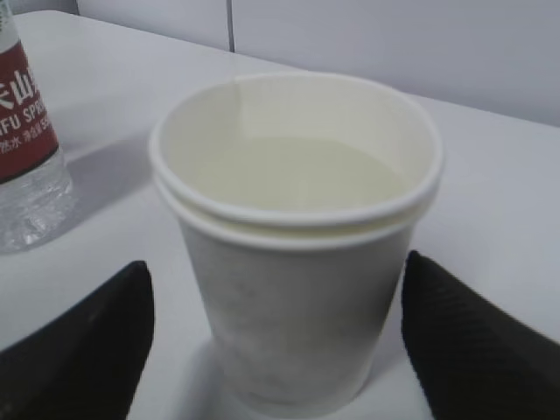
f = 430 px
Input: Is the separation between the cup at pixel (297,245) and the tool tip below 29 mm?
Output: No
